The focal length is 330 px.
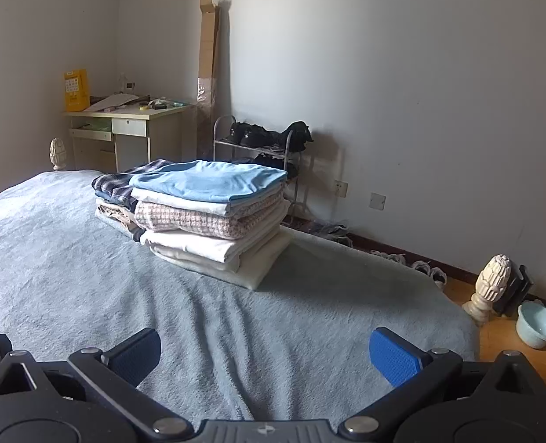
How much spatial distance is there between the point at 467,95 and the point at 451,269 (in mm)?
961

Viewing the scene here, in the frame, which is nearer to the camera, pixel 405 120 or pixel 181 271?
pixel 181 271

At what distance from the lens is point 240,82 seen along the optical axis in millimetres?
1766

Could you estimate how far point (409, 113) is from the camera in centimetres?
148.6

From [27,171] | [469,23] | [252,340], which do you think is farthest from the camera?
[27,171]

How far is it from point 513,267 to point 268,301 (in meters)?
1.393

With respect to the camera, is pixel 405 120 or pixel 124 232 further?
pixel 405 120

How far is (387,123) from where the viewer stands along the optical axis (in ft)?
5.091

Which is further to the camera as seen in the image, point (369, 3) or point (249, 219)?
point (369, 3)

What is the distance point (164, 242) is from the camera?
0.681 m

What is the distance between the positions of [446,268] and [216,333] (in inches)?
61.38

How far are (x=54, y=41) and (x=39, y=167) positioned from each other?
2.716 ft

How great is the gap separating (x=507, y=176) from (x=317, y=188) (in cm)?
106.1

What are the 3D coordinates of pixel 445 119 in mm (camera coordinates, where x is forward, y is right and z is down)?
(1418, 844, -523)

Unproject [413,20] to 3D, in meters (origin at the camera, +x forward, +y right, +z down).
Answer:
(1.287, 0.680, -1.000)

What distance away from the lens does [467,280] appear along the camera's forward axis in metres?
1.643

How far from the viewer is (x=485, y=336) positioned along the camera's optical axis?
126.2 centimetres

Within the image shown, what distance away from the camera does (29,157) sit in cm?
160.2

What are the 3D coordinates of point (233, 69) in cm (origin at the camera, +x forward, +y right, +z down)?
(175.0, -22.2, -88.2)

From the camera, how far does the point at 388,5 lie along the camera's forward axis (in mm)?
1302

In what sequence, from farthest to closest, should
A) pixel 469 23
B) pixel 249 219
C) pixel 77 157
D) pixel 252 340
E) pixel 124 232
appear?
pixel 77 157 → pixel 469 23 → pixel 124 232 → pixel 249 219 → pixel 252 340

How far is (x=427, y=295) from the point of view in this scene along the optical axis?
72.4 cm

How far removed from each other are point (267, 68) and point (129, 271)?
1.403m
